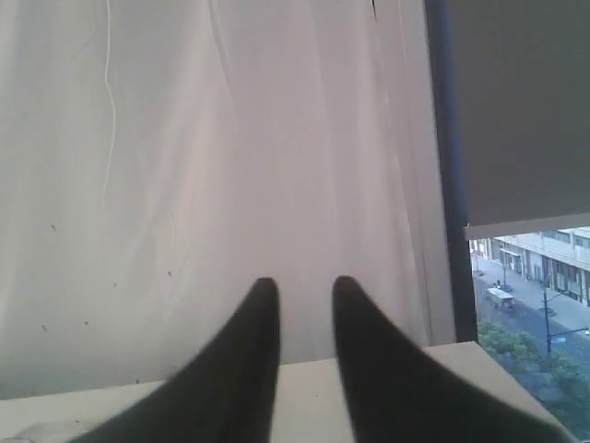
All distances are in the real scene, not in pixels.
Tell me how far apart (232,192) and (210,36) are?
0.256 metres

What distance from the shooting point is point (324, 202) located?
78.2 cm

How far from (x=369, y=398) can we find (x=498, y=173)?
80.1 centimetres

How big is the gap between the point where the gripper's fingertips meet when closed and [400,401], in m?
0.057

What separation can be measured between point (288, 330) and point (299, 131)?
1.150 feet

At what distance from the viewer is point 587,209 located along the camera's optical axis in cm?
81.6

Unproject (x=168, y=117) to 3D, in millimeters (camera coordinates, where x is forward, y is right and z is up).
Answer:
(757, -209, 139)

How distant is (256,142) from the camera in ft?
2.503

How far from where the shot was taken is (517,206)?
81.4cm

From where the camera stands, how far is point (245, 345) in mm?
85

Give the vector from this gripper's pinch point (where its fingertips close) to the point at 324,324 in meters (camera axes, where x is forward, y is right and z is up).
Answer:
(0.692, 0.054, -0.185)

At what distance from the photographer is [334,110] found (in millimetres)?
762

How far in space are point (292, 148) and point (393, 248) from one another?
0.818ft

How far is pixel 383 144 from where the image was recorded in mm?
774

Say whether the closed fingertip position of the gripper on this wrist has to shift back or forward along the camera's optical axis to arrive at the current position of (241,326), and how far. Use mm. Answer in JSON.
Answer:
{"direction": "back", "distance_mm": 28}

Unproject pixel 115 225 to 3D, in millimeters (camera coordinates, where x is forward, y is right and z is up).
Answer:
(777, -303, -41)

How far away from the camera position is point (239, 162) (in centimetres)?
76.6

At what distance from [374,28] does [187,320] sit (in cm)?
59.0

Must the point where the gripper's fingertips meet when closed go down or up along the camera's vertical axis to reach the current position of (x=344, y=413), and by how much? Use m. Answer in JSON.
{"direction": "down", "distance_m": 0.243}

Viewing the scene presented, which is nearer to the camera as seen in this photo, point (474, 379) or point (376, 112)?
point (474, 379)

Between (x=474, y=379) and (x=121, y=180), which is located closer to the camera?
(x=474, y=379)

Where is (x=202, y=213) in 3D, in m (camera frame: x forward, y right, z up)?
(0.776, -0.156, -0.020)

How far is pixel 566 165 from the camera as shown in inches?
31.61

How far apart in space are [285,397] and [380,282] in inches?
10.24
